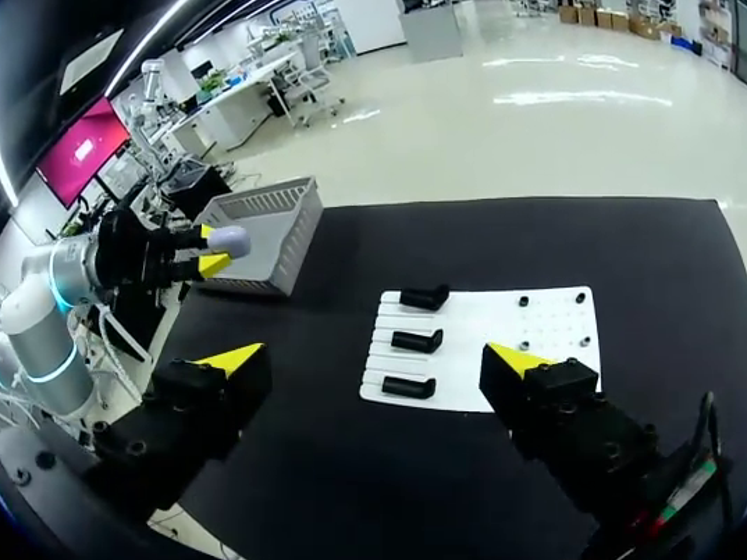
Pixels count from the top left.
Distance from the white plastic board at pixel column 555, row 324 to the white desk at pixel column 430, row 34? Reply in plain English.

I get 391.1 centimetres.

